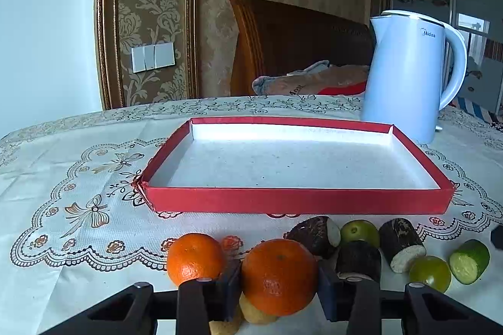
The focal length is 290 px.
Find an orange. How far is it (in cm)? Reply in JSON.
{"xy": [278, 270], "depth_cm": 13.1}
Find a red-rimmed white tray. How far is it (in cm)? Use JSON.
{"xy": [272, 165], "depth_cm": 35.7}
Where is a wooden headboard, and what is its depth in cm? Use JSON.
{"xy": [280, 39], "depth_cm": 131.3}
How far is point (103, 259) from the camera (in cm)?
21.1
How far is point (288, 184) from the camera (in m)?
0.322
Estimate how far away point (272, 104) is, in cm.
60.5
